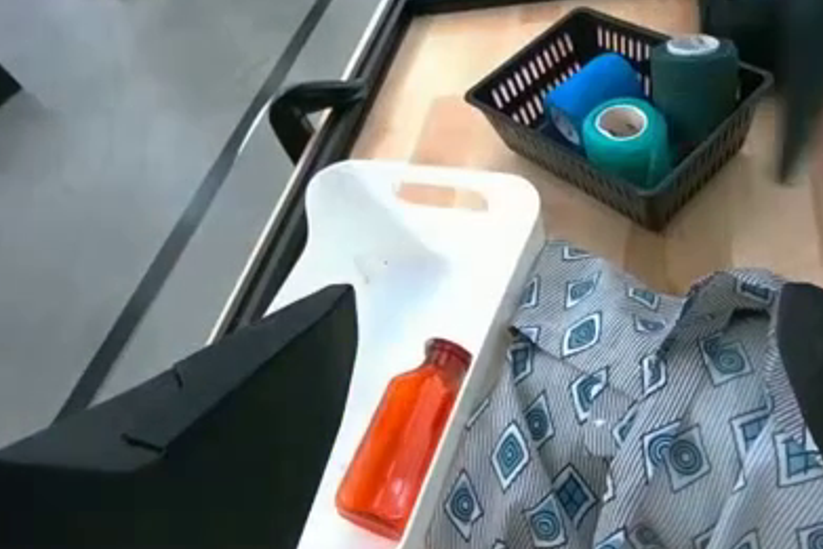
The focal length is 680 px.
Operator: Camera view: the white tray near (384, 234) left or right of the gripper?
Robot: Left
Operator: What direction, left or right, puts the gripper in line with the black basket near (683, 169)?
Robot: Right
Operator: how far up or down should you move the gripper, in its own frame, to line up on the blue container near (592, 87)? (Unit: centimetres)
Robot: 3.0 cm down
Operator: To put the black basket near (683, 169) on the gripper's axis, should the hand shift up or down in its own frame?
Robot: Down
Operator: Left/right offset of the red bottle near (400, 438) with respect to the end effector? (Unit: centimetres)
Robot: 6.0 cm to the left
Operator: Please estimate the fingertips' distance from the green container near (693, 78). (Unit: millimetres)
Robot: Approx. 292 mm
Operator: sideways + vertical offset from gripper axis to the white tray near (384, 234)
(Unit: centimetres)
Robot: 8.5 cm to the left, 10.6 cm down
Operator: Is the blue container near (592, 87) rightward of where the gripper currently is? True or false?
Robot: True
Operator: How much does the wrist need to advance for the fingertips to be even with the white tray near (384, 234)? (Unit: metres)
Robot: Approx. 0.269 m
